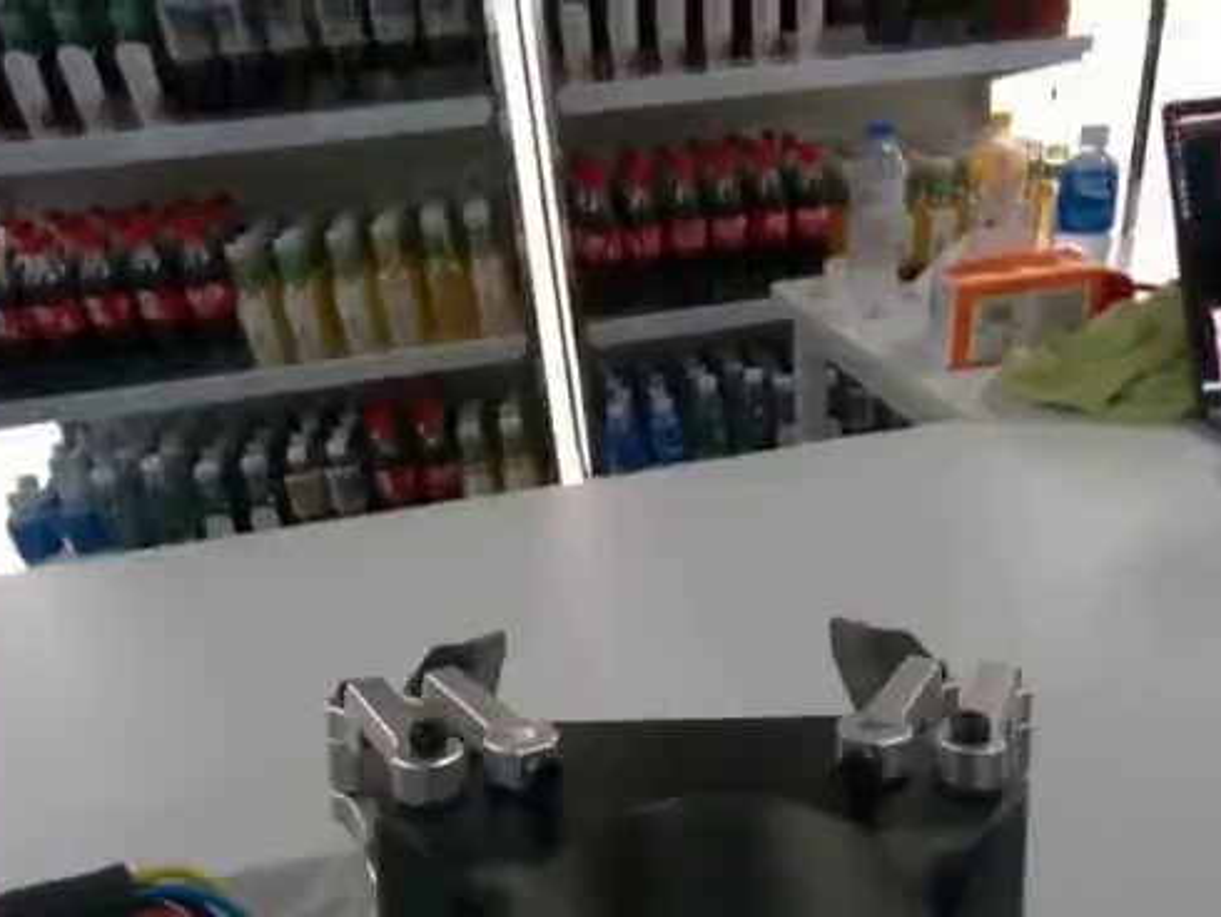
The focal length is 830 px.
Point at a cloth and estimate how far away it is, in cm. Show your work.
Pixel: (1110, 370)
Edge pixels: (1087, 326), (1126, 423)
Span in the image = sqrt((1126 - 1087)^2 + (423 - 326)^2) = 105 px
Physical span ≈ 8.8 cm
Distance from the camera = focal length * physical span / span in the image = 830 * 8.8 / 105 = 69.6 cm
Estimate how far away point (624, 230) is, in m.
1.326
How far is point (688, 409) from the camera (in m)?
1.427
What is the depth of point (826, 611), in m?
0.470
